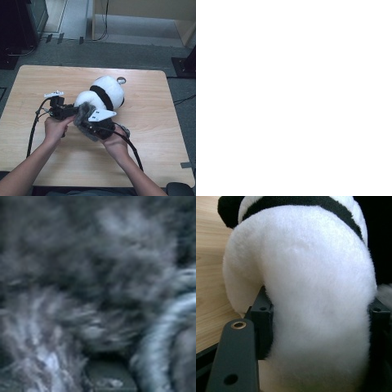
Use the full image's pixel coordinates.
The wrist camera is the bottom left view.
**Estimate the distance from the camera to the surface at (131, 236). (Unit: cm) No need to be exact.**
8 cm.

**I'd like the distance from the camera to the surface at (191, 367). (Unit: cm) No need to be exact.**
9 cm.

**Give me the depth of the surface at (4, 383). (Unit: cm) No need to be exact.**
8 cm.

